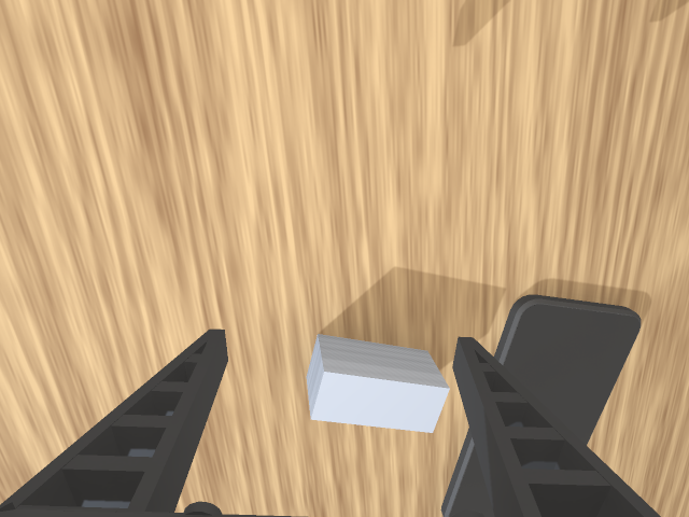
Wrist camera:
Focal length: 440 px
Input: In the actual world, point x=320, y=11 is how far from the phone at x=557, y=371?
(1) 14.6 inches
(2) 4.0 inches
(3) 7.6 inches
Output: 3
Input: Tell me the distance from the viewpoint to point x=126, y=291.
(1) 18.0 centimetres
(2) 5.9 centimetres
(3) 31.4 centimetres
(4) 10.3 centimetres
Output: 1
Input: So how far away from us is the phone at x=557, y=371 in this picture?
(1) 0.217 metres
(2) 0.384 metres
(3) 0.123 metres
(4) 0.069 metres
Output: 1
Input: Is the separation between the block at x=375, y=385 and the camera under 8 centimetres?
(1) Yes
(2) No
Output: 2
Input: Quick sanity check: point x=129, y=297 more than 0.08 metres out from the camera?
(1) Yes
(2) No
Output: 1
